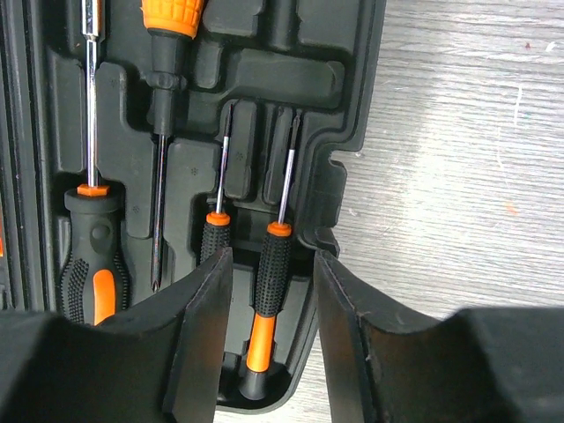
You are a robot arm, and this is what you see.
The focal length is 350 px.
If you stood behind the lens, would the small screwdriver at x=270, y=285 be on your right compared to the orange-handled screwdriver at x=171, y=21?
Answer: yes
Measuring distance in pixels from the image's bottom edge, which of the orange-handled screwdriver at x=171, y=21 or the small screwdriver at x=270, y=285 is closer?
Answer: the small screwdriver
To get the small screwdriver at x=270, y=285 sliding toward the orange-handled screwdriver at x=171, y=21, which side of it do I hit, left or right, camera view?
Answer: right
